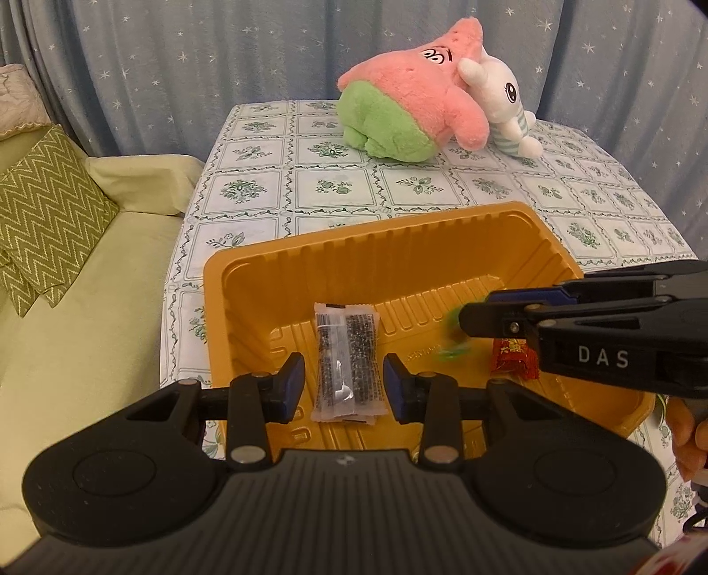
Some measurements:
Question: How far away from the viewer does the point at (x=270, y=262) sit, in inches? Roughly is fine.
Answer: 8in

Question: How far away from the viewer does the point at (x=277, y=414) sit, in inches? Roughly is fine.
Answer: 4in

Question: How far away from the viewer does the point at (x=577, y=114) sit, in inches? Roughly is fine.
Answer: 24in

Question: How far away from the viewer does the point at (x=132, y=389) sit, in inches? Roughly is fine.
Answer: 21in

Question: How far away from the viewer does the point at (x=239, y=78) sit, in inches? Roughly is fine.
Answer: 26in

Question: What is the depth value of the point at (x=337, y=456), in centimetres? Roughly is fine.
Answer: 6cm

